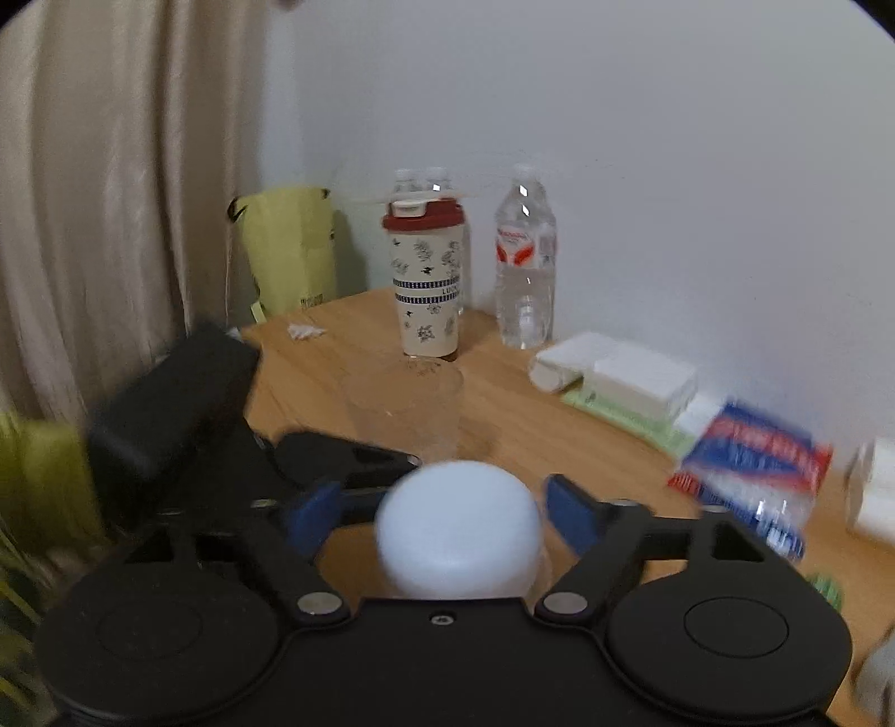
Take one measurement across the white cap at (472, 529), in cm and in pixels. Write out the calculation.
Real size ≈ 5.5 cm
Edges: (375, 533), (542, 527)
Size in the image = √((542 − 375)² + (533 − 527)²) = 167 px
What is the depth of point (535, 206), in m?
0.443
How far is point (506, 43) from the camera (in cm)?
39.1
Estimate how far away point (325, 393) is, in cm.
45.4
